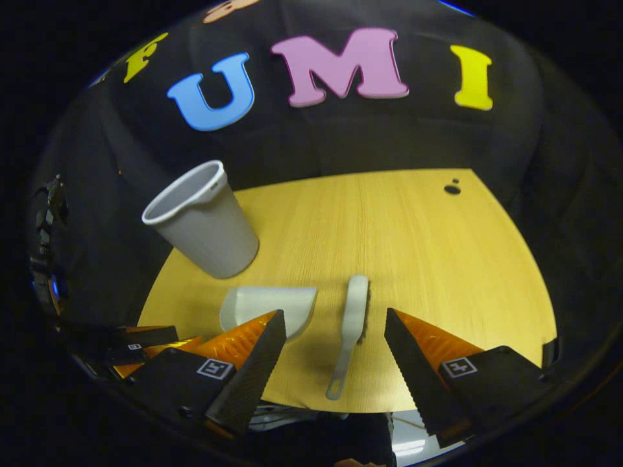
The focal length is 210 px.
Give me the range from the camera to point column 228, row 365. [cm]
7.0 cm.
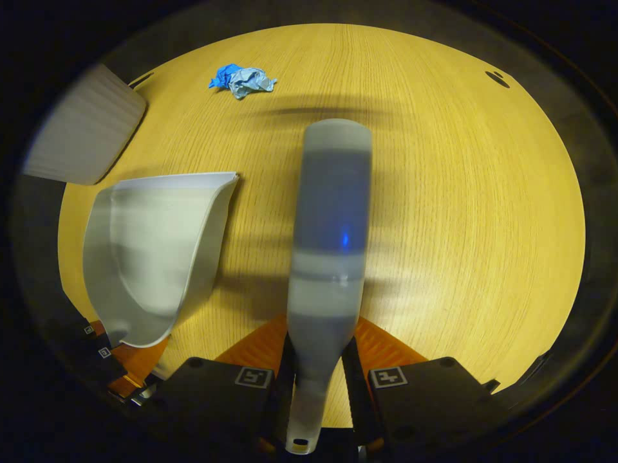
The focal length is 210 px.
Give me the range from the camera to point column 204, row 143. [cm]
15.3 cm.
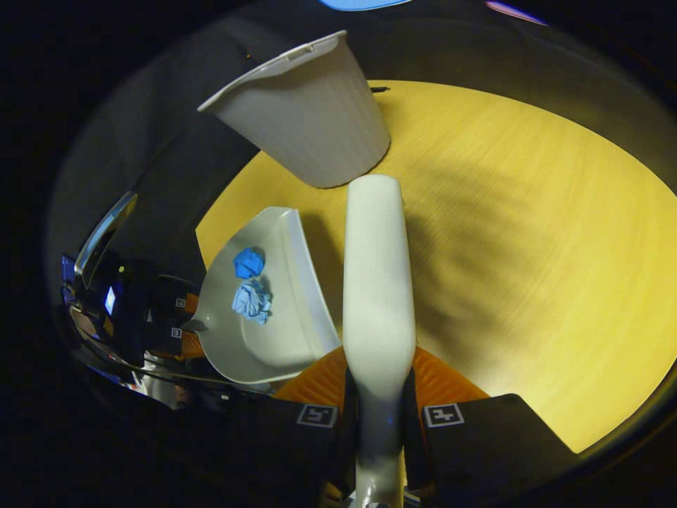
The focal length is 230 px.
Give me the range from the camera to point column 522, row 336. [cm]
13.3 cm.
